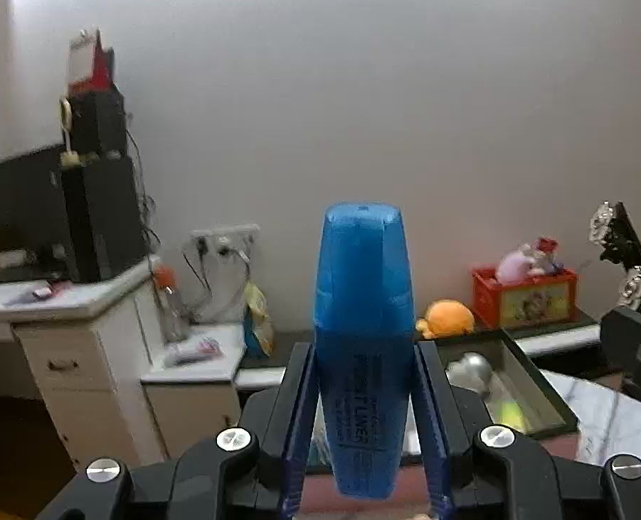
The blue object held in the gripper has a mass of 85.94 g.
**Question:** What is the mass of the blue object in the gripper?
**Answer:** The blue object has a mass of 85.94 g.

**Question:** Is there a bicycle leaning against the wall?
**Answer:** No, there isn't.

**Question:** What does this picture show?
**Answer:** A gripper holds a translucent blue object upright in a room with a plain wall, white-topped cabinets, dark electronics and a red box with toys.

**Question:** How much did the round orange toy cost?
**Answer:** Can't tell from the photo.

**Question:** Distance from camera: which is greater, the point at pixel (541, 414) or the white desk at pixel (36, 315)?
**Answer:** The white desk

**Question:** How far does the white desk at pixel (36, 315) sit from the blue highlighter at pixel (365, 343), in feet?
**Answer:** 3.9 ft

